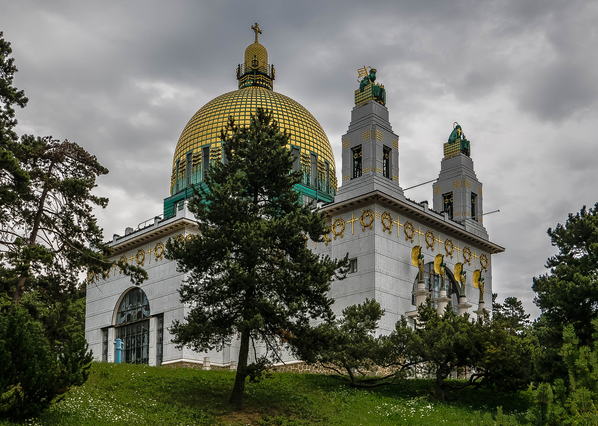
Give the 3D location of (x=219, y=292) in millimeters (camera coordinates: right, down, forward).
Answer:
(-2495, 2495, 21938)

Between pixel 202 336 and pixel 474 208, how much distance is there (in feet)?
81.6

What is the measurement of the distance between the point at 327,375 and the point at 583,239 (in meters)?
12.3

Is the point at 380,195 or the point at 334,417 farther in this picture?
the point at 380,195

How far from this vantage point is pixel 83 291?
54.9 m

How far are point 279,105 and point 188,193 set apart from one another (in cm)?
900

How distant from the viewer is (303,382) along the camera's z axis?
26.9 m

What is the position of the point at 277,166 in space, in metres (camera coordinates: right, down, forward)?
(-0.72, -1.56, 23.52)

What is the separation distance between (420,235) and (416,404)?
43.4ft

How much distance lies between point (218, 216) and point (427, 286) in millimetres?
16812

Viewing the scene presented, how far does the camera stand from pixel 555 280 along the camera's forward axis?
85.4 ft

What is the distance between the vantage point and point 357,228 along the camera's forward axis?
114ft

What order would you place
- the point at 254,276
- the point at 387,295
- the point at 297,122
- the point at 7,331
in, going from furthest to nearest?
the point at 297,122
the point at 387,295
the point at 254,276
the point at 7,331

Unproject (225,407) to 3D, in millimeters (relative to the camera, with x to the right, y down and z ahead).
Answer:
(-2300, 6053, 21734)

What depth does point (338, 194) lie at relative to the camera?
35.8 m

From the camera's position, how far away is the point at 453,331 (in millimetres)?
25969

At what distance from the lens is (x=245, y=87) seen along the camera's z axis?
169 feet

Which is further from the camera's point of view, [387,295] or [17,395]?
[387,295]

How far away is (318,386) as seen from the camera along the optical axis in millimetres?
26500

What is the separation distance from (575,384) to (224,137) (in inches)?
608

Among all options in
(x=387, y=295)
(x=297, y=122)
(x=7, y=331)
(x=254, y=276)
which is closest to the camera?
(x=7, y=331)

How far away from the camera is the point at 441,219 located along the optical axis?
121ft

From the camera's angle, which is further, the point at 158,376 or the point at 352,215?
the point at 352,215
